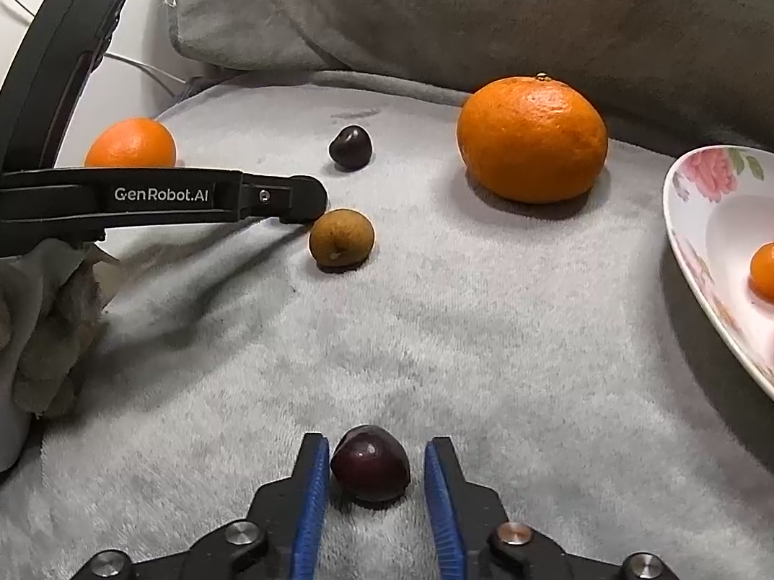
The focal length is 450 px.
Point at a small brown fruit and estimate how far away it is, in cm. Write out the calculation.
Pixel: (342, 237)
Edge pixels: (309, 238), (374, 238)
Size in the image = 374 - 309 = 65 px
Real size ~ 2.7 cm
Distance = focal length * real size / size in the image = 450 * 2.7 / 65 = 18.7 cm
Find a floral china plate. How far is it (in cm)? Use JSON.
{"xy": [727, 195], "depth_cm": 15.4}
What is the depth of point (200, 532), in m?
0.124
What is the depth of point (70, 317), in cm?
14.8
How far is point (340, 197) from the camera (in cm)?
22.5
